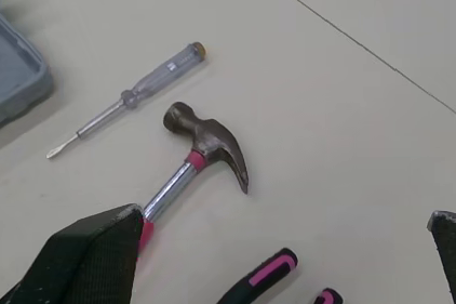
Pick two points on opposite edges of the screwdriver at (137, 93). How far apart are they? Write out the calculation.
True size ≈ 13.0 cm
Endpoints: (47, 157), (203, 47)
Size in the image = sqrt((203 - 47)^2 + (157 - 47)^2) = 191 px
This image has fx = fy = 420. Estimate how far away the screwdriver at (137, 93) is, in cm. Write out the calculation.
Depth = focal length * true size / size in the image = 420 * 13.0 / 191 = 28.6 cm
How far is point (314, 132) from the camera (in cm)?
29.0
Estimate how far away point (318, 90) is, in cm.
30.7
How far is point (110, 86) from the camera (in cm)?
30.1
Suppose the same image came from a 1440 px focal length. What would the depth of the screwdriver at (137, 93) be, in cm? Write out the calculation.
Depth = focal length * true size / size in the image = 1440 * 13.0 / 191 = 98.0 cm
